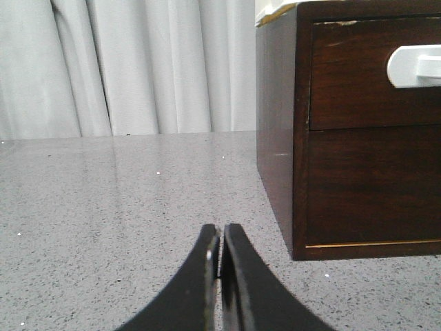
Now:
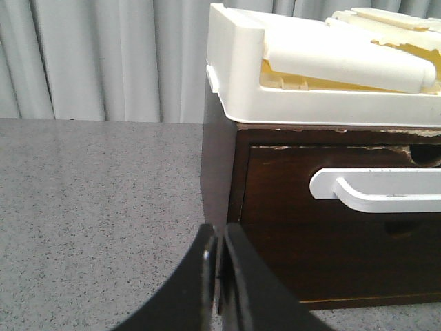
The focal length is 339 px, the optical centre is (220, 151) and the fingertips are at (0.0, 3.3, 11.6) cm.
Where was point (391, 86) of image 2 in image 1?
out of view
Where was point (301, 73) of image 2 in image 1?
out of view
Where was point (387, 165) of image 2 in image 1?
out of view
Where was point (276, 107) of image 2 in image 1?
out of view
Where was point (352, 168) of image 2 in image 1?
[436, 44]
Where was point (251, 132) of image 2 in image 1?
[313, 6]
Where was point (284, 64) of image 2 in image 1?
out of view
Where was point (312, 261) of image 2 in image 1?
[402, 181]
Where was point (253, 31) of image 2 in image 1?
out of view
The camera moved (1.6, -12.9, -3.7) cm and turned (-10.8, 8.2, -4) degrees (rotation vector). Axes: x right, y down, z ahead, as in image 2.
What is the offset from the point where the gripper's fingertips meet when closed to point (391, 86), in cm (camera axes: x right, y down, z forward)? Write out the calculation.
Match in image 1: out of view, so can't triangulate
Depth by eye ≈ 27.0 cm
Right of the camera ≈ 13.4 cm
Down from the camera ≈ -5.1 cm
From the fingertips = (right, down, depth) − fingertips = (13.4, -5.1, 27.0) − (0.0, 3.3, 11.6) = (13.4, -8.4, 15.4) cm
Is that point where the fingertips would close? no
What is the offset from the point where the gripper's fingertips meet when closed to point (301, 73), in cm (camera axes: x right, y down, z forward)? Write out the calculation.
Match in image 1: out of view, so can't triangulate
Depth by eye ≈ 25.7 cm
Right of the camera = (x − centre x) × depth / focal length = (301 − 220) × 25.7 / 339 = 6.1 cm
Down from the camera = (y − centre y) × depth / focal length = (73 − 151) × 25.7 / 339 = -5.9 cm
From the fingertips = (right, down, depth) − fingertips = (6.1, -5.9, 25.7) − (0.0, 3.3, 11.6) = (6.1, -9.2, 14.1) cm
Is that point where the fingertips would close? no
